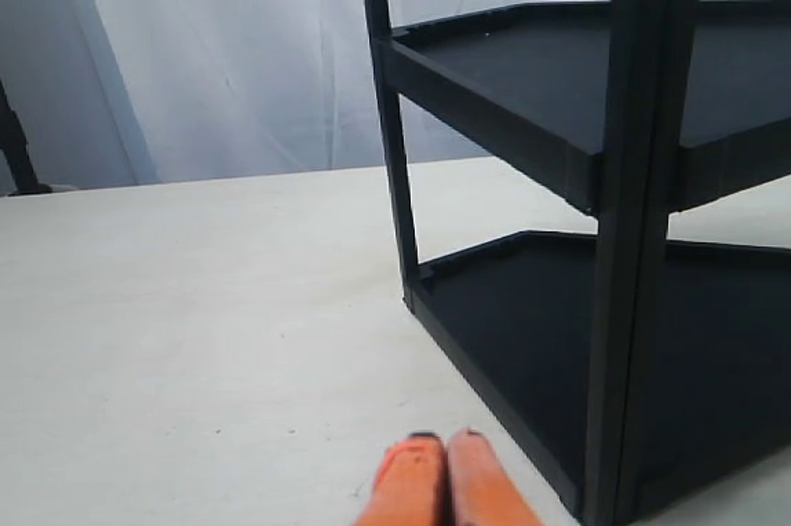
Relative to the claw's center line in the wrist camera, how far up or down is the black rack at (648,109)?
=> To bring the jaws onto the black rack at (648,109) vertically in the wrist view, the gripper should travel 2.1 in up.
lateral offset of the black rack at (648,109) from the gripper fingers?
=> The left/right displacement of the black rack at (648,109) relative to the tool tip is 2.4 in to the right.
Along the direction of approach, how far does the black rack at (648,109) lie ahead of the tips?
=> The forward distance from the fingertips along the tool axis to the black rack at (648,109) is 4.4 in.
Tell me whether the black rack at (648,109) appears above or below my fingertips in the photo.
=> The black rack at (648,109) appears above the fingertips in the photo.
